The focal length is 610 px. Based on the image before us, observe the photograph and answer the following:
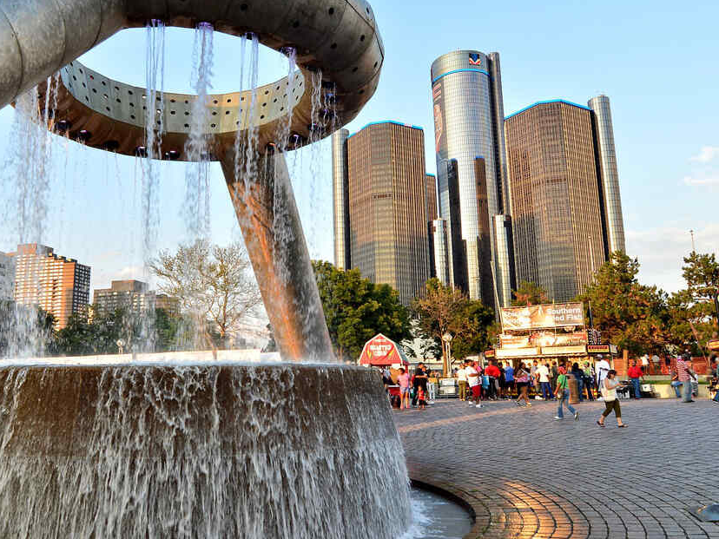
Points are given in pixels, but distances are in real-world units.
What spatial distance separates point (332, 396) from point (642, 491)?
3.75 meters

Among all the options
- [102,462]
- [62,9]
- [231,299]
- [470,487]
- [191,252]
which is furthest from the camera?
[231,299]

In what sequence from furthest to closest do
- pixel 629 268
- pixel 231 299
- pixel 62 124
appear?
pixel 629 268 > pixel 231 299 > pixel 62 124

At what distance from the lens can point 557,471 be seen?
8.25m

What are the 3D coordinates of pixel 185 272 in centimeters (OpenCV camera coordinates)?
(-749, 15, 2557)

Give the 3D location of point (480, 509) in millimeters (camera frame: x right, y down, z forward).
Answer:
(1186, 2398, 6336)

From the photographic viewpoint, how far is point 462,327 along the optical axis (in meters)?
69.2

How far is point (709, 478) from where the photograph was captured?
7561 millimetres

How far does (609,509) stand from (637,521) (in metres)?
0.47

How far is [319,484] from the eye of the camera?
16.3ft

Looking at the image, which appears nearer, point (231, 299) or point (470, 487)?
point (470, 487)

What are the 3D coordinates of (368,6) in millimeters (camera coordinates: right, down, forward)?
(95, -3312, 7732)

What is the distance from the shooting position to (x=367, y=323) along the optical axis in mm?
53084

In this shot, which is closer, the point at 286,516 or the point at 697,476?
the point at 286,516

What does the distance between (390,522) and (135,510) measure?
94.2 inches

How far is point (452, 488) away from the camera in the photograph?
293 inches

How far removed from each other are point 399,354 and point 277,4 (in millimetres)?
20508

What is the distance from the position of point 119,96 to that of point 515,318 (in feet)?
141

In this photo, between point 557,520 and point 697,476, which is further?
point 697,476

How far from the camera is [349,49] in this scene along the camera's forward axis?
302 inches

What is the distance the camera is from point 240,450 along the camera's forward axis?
4.61 meters

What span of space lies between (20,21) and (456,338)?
66.9 metres

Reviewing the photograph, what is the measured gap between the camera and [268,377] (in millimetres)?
4888
